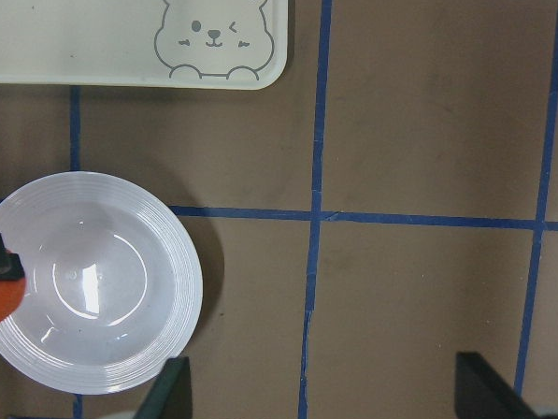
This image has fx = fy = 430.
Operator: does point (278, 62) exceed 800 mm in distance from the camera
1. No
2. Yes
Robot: 1. No
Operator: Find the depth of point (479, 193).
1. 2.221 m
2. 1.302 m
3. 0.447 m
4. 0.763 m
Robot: 3. 0.447 m
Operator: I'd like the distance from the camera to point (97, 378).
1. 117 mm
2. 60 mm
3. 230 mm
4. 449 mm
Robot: 4. 449 mm
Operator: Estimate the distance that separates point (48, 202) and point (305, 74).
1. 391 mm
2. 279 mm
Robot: 2. 279 mm
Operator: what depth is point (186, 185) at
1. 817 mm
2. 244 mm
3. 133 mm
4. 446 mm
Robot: 4. 446 mm
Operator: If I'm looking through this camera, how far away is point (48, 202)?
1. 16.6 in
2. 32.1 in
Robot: 1. 16.6 in
